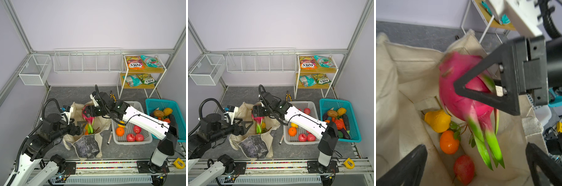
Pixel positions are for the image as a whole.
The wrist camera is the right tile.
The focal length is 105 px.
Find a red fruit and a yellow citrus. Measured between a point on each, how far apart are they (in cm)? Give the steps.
Red fruit: at (463, 168), depth ≈ 28.1 cm
Yellow citrus: at (437, 120), depth ≈ 30.1 cm
Offset across the image ≈ 13.9 cm
Depth offset = 30.1 - 28.1 = 2.0 cm
Straight-line distance = √(offset across the image² + depth offset²) = √(13.9² + 2.0²) = 14.0 cm
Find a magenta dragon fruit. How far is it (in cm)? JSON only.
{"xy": [448, 90], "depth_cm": 13.7}
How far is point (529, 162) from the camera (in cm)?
8.8
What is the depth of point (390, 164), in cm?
14.3
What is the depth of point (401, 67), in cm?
14.7
